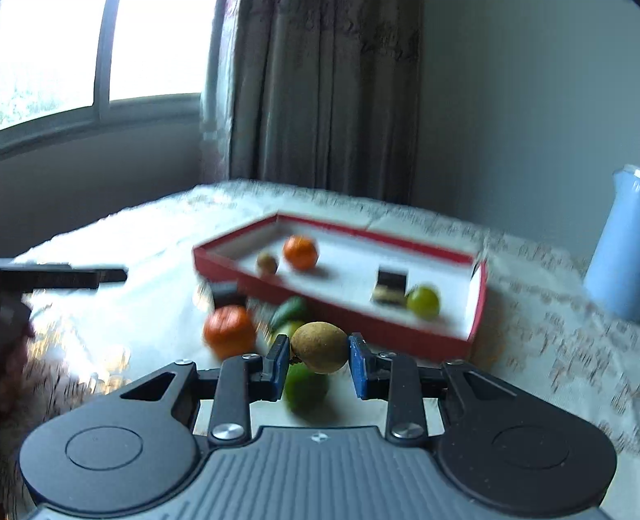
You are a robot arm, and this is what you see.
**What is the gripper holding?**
The gripper is holding a round brown fruit that looks like a kiwi.

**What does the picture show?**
A gripper holds a brown fruit over a table with a patterned cloth, where a red-rimmed tray and orange and green fruit sit near a curtained window.

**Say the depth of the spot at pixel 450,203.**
1221 millimeters.

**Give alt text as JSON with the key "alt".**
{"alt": "A robot gripper holding a brown fruit above a cloth-covered table with a red-rimmed tray and other fruit"}

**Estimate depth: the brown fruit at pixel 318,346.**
126 millimeters.

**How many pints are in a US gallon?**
8 pints

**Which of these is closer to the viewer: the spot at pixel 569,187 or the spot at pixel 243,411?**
The spot at pixel 243,411.

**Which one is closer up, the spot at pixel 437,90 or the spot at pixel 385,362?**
The spot at pixel 385,362.

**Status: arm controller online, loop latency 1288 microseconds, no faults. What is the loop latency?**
1288 microseconds

